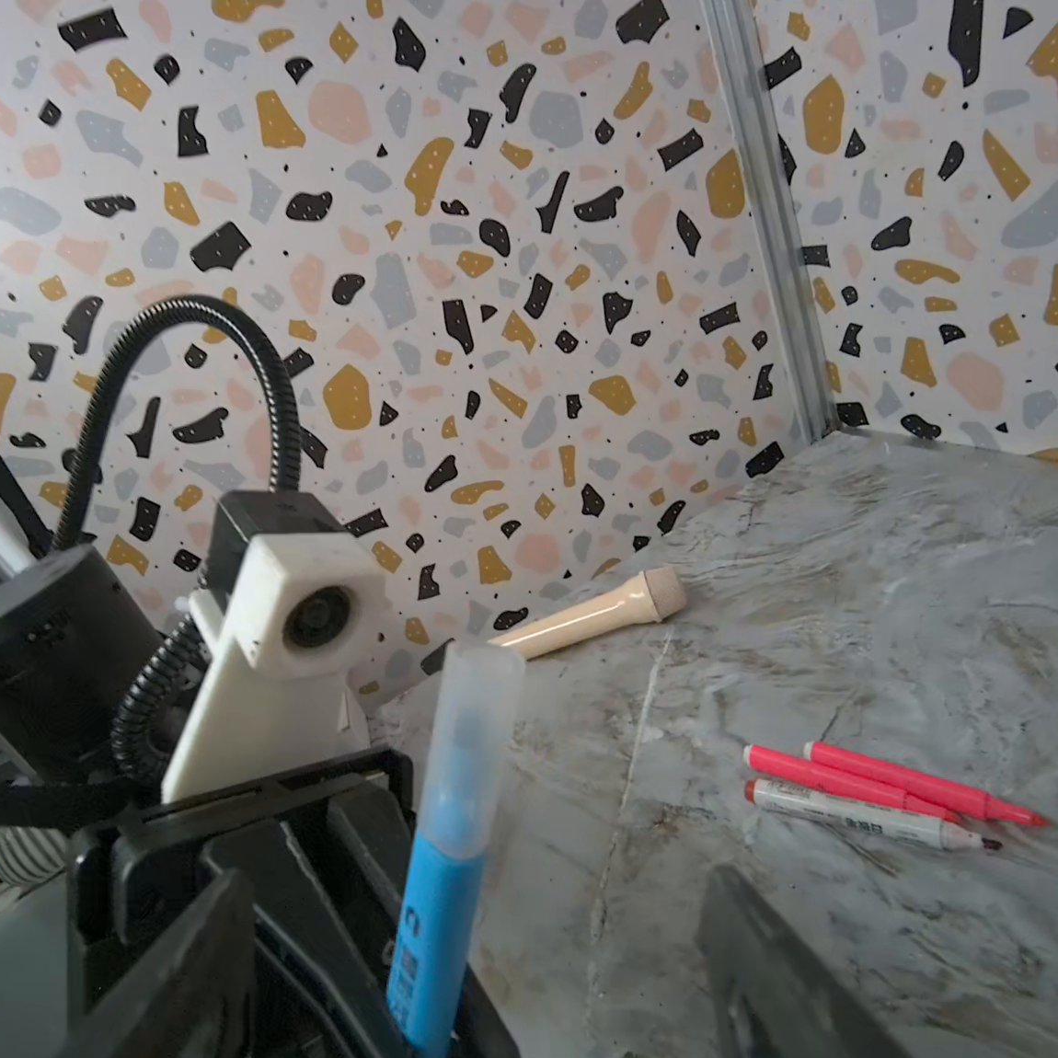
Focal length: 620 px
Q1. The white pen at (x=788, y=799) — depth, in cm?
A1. 39.0 cm.

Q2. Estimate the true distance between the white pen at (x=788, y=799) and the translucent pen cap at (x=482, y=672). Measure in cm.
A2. 36.3 cm.

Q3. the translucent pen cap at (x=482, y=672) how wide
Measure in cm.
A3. 1.4 cm.

